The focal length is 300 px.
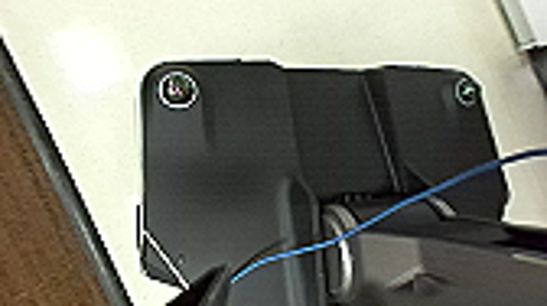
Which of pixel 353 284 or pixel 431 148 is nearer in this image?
pixel 353 284

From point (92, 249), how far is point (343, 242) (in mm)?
540

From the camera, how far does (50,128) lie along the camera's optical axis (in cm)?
62.2

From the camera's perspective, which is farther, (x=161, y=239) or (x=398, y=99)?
(x=398, y=99)

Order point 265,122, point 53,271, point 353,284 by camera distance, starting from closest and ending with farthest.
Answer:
point 353,284 → point 265,122 → point 53,271

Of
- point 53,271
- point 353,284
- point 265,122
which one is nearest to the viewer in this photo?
point 353,284

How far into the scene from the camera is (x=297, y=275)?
1.303ft

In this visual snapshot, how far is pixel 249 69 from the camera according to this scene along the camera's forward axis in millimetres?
469

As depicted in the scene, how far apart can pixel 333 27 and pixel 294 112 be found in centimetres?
46.0

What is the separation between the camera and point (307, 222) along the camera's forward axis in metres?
0.416

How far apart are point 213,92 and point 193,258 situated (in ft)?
0.782

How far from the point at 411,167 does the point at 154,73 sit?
0.440 metres

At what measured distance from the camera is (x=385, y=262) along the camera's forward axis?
32.7 cm

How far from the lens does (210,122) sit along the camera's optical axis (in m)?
0.437

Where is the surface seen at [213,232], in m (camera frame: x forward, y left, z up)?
(0.404, 0.082, -0.110)

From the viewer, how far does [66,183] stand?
617mm

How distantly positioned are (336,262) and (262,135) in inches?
8.13

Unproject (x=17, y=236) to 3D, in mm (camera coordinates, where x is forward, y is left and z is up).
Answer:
(578, 500, -164)

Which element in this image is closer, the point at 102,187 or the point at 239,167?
the point at 239,167

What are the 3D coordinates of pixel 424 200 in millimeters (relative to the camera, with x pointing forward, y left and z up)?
(411, -211, -66)

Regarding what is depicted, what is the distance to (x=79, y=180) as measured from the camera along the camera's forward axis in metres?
0.625

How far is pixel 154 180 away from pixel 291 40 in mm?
572

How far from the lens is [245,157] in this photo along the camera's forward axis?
437 millimetres
